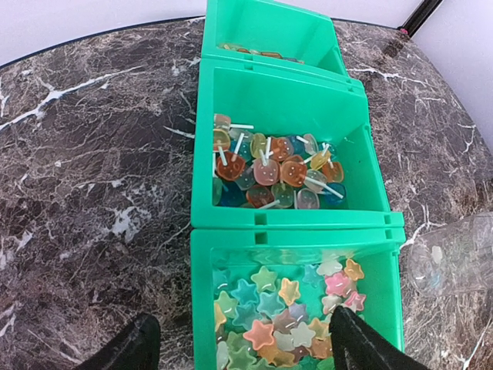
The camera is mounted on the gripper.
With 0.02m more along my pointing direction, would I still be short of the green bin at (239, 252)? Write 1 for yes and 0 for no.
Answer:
1
